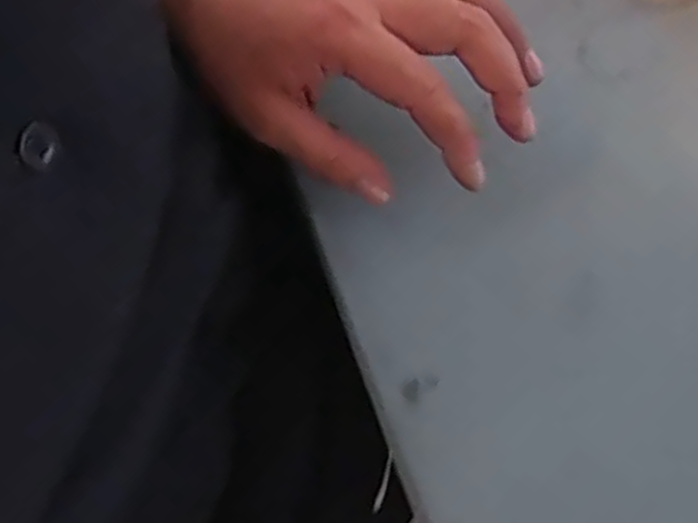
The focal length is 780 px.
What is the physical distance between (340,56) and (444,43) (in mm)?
43

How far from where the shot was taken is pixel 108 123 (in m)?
0.231

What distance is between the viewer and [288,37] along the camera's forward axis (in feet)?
0.997

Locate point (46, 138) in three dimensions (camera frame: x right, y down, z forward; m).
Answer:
(-0.078, -0.032, 0.210)

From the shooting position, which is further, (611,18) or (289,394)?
(611,18)

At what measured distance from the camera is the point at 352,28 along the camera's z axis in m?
0.297

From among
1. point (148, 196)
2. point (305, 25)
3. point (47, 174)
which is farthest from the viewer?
point (305, 25)

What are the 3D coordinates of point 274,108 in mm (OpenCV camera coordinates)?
(-31, -63, 323)

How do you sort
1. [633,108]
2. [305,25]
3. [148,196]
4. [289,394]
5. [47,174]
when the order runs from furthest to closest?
[633,108], [289,394], [305,25], [148,196], [47,174]

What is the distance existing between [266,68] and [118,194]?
0.103 m

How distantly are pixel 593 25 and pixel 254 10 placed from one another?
19.1 centimetres

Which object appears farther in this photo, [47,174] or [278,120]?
[278,120]

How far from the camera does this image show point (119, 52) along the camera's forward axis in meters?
0.242

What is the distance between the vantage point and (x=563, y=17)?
406mm

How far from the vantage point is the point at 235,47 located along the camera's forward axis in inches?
12.38

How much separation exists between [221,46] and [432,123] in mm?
91

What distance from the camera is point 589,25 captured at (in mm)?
401

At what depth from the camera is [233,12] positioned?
0.318 meters

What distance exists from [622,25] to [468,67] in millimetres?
133

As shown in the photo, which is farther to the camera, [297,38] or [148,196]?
[297,38]

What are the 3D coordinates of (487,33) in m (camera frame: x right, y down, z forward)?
(0.055, -0.091, 0.303)

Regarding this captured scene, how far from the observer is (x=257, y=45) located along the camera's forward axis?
0.309 meters
